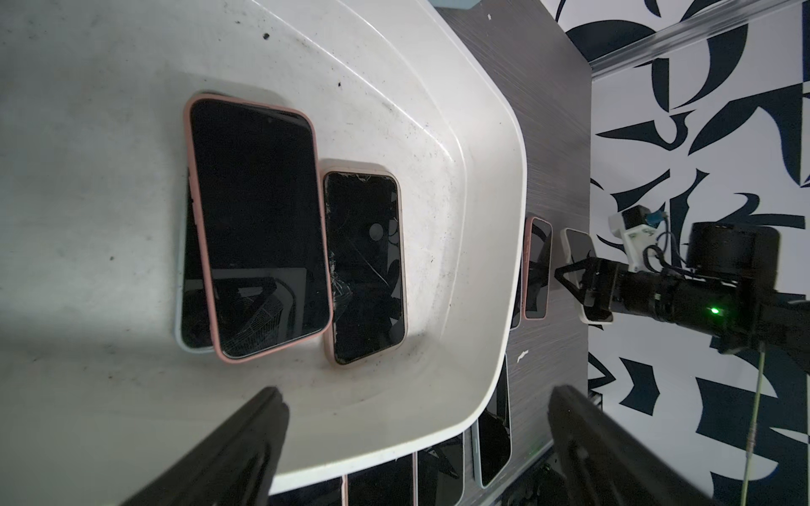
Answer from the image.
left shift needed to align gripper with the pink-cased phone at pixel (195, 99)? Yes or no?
yes
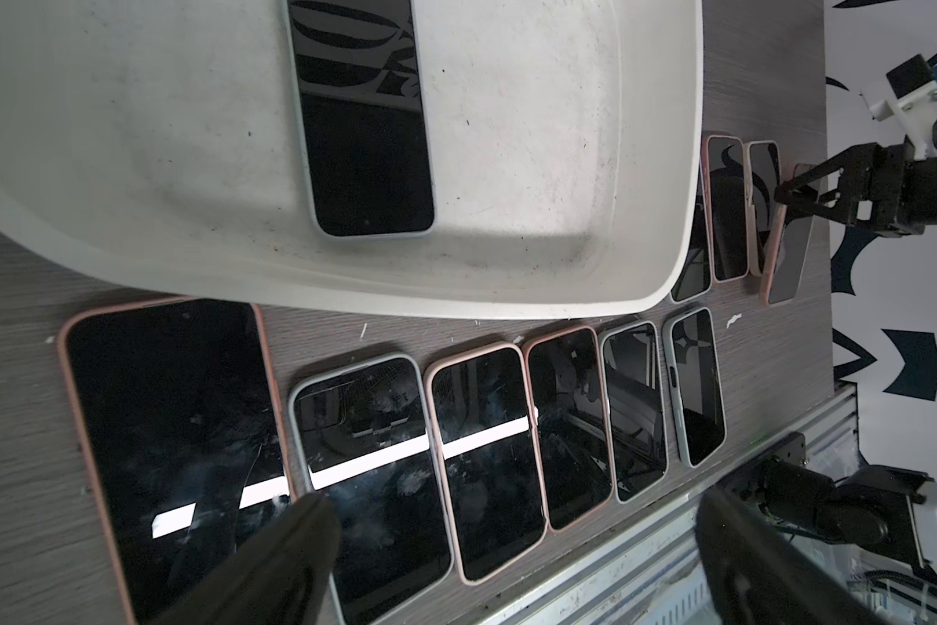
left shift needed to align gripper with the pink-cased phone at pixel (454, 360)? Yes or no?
yes
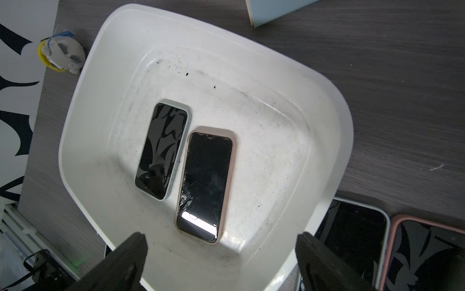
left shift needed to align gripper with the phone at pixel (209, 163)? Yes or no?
yes
